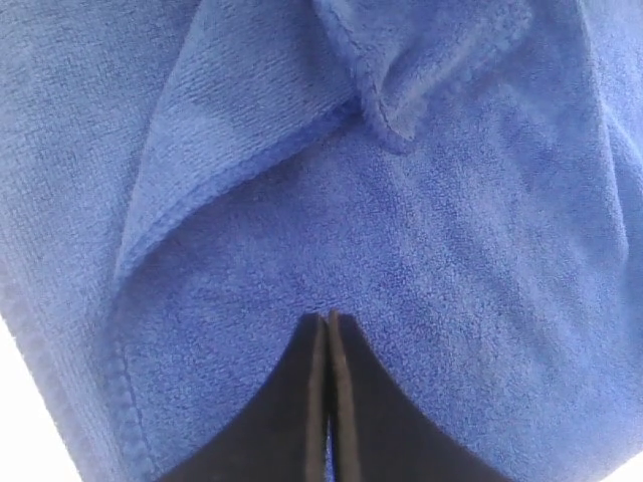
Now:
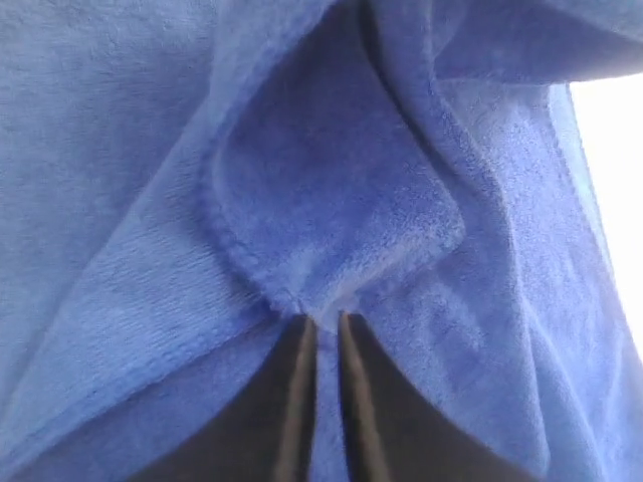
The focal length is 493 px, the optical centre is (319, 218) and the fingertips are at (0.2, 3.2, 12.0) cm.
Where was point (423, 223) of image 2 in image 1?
[491, 14]
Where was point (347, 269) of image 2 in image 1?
[420, 67]
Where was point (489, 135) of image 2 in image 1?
out of view
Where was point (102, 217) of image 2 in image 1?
[168, 38]
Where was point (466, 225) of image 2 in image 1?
[534, 15]
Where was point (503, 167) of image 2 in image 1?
out of view
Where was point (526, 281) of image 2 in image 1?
[601, 80]
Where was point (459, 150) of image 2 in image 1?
out of view
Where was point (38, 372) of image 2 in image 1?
[148, 173]
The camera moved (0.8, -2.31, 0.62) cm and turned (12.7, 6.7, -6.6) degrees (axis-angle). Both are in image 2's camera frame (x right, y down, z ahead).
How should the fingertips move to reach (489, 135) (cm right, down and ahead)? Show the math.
Same point in image 1: out of view, so can't triangulate
Depth by eye ≈ 23.8 cm
Right of the camera = (x − centre x) × depth / focal length = (489 − 319) × 23.8 / 493 = 8.2 cm
Down from the camera = (y − centre y) × depth / focal length = (135 − 218) × 23.8 / 493 = -4.0 cm
From the fingertips = (right, down, depth) − fingertips = (8.2, -4.0, 23.8) − (0.2, 3.2, 12.0) = (8.0, -7.2, 11.8) cm
Would the fingertips close on that exact spot? no
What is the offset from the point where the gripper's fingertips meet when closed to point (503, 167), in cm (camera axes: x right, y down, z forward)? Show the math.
Same point in image 1: out of view, so can't triangulate
Depth by eye ≈ 24.1 cm
Right of the camera = (x − centre x) × depth / focal length = (503 − 319) × 24.1 / 493 = 9.0 cm
Down from the camera = (y − centre y) × depth / focal length = (167 − 218) × 24.1 / 493 = -2.5 cm
From the fingertips = (right, down, depth) − fingertips = (9.0, -2.5, 24.1) − (0.2, 3.2, 12.0) = (8.8, -5.7, 12.1) cm
Would the fingertips close on that exact spot? no
